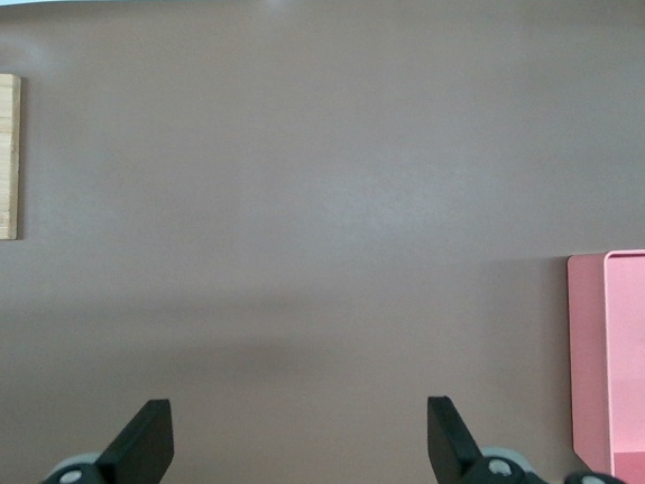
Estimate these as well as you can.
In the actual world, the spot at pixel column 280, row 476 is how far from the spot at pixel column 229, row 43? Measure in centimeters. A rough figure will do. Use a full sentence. Measured in 3D, the distance from the spot at pixel column 280, row 476 to the spot at pixel column 229, row 43 is 65cm.
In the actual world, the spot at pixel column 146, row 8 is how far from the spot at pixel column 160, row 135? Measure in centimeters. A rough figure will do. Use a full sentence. Measured in 3D, the distance from the spot at pixel column 146, row 8 to the spot at pixel column 160, row 135 is 19cm.
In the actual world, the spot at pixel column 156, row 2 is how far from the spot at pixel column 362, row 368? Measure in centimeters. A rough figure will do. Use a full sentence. Measured in 3D, the distance from the spot at pixel column 156, row 2 to the spot at pixel column 362, row 368 is 63cm.
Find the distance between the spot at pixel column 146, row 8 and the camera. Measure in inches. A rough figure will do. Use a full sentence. The spot at pixel column 146, row 8 sits 26in from the camera.
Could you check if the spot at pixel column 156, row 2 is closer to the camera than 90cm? Yes.
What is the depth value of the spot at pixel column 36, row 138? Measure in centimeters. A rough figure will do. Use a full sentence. From the lens, the spot at pixel column 36, row 138 is about 65cm away.
